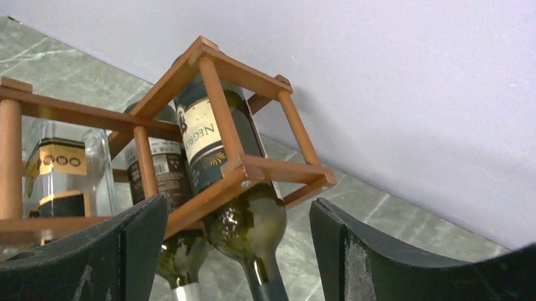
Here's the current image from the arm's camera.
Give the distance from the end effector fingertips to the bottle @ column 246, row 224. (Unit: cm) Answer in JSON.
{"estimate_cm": 10.6}
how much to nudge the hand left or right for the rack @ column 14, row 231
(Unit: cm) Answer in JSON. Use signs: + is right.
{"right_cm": -14.1}
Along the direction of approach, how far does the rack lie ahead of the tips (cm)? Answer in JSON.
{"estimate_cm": 0.6}
